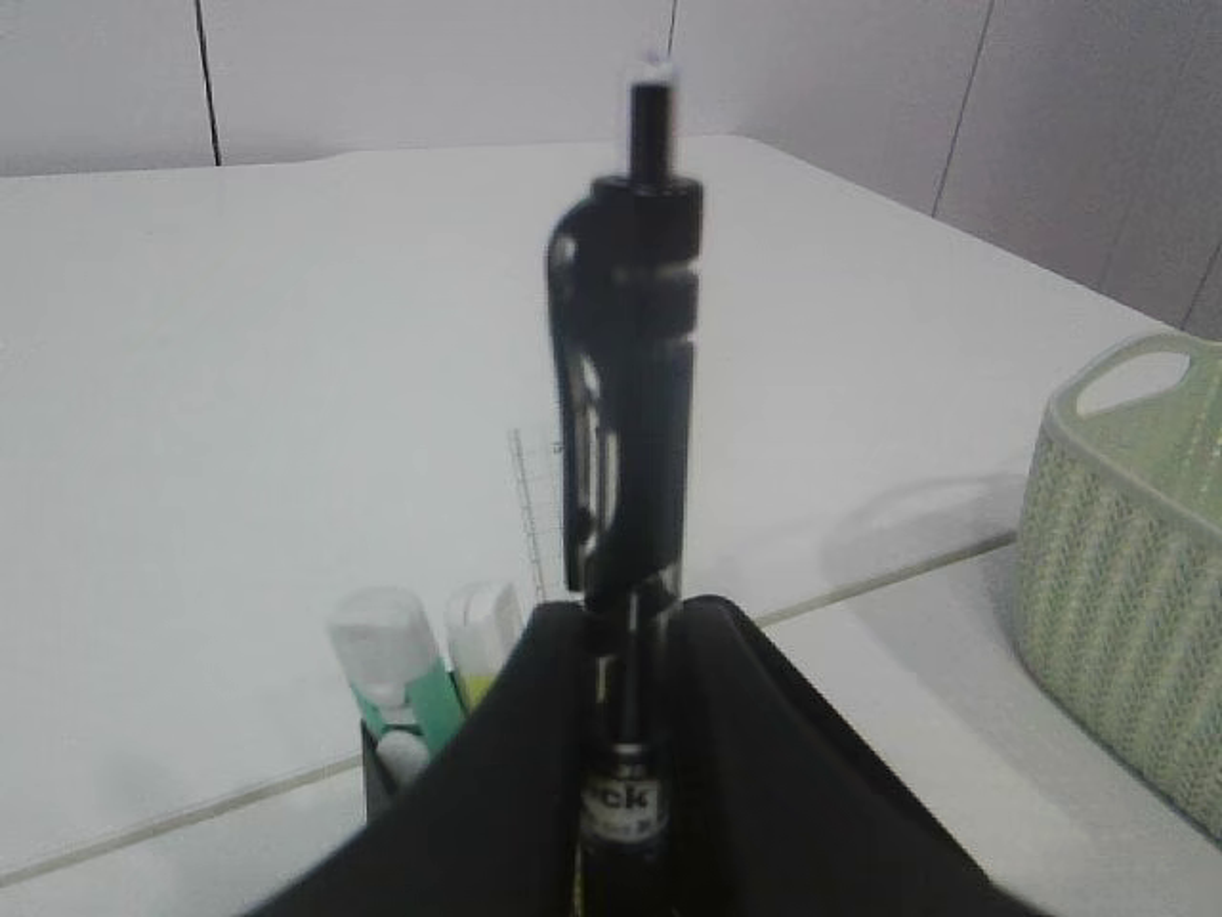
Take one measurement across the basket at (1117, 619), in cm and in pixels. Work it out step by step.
True size ≈ 12.9 cm
Edges: (1117, 348), (1117, 753)
Size in the image = 753 - 348 = 405 px
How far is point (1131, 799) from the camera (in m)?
0.28
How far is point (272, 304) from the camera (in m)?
0.52
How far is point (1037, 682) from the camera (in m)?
0.32
